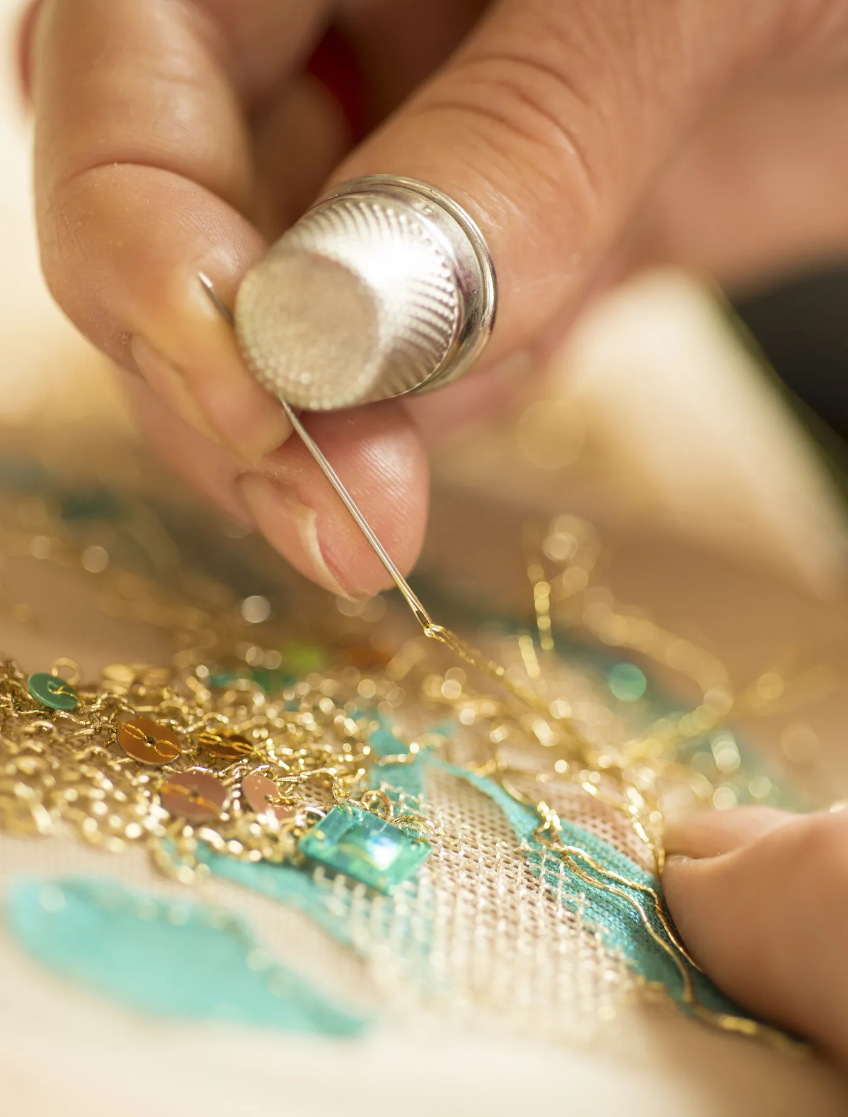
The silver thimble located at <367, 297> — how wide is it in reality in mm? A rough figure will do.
16 millimetres.
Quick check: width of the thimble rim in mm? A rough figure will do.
16 millimetres.
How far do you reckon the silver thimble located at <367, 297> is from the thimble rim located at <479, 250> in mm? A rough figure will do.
16 millimetres.
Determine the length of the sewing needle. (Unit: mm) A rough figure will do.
36 millimetres.
